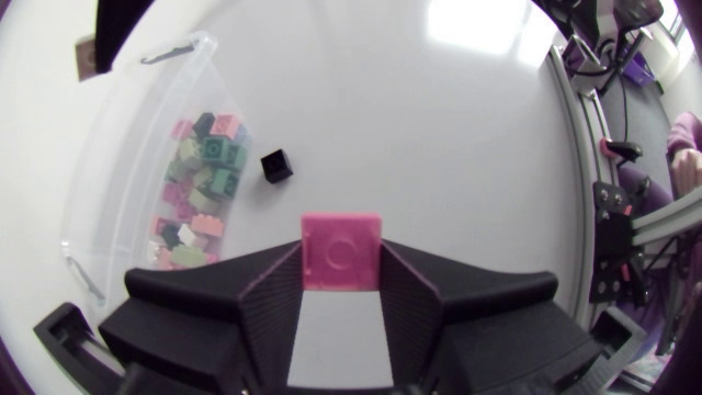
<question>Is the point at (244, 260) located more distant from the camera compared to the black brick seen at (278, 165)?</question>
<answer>nope</answer>
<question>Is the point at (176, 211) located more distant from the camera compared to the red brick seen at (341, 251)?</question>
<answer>yep</answer>
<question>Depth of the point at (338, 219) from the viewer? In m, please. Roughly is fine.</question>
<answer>0.10 m</answer>
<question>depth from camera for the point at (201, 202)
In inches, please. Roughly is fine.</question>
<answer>10 in</answer>
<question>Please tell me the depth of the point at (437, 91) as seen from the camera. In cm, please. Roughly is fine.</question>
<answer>32 cm</answer>
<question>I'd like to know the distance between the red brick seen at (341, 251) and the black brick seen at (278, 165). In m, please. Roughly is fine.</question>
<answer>0.22 m</answer>
